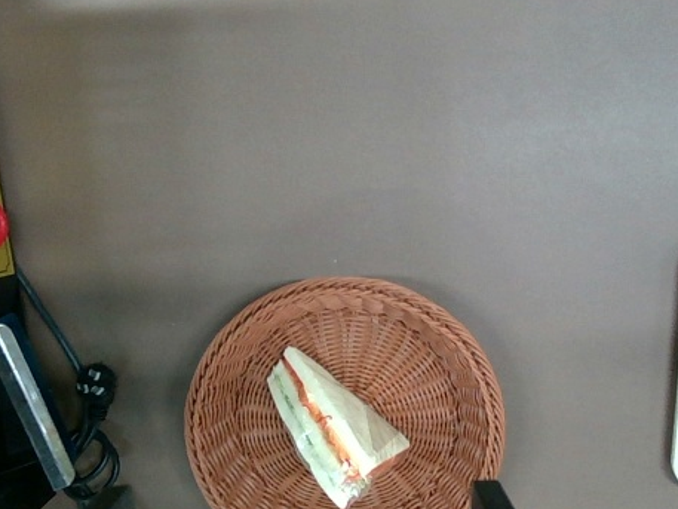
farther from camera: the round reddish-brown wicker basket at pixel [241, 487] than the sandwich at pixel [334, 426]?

yes

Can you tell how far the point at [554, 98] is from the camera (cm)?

52.1 cm

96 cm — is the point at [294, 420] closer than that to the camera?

yes

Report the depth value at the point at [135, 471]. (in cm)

59.2 cm

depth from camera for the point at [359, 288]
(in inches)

19.6 in

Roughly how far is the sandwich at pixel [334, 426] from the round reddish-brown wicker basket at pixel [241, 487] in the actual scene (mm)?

151 mm

